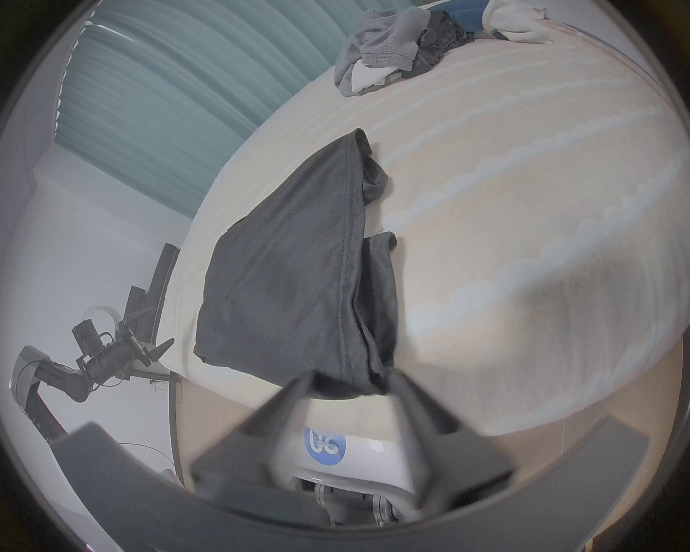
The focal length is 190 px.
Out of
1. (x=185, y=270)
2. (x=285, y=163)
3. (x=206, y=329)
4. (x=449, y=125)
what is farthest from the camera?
(x=185, y=270)

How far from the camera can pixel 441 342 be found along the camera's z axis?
9.0 centimetres

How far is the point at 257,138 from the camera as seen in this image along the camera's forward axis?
0.724 m

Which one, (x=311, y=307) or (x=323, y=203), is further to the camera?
(x=323, y=203)

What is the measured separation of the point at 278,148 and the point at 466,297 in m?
0.506

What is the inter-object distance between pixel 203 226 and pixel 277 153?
47.9 centimetres

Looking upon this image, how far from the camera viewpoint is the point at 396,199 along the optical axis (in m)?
0.140

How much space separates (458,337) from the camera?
85 mm

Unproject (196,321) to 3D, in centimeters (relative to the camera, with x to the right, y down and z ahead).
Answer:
(-31.5, 9.4, 32.5)

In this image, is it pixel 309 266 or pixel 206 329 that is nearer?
pixel 309 266

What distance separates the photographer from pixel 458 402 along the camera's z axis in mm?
75

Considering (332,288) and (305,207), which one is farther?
(305,207)

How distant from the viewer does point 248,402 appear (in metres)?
0.174

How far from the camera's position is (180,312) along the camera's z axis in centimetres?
45.5

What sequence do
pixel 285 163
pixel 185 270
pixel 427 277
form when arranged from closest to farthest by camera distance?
pixel 427 277, pixel 285 163, pixel 185 270

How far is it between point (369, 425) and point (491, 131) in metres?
0.242

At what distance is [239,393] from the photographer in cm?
18.1

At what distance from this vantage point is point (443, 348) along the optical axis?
0.289ft

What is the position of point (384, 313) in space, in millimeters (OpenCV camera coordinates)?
(24, 22, 108)

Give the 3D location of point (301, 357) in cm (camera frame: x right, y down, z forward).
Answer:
(-3.5, 6.4, 14.0)

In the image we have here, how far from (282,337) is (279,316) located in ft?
0.064

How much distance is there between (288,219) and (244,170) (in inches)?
19.81

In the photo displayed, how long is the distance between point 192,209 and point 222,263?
2497 millimetres
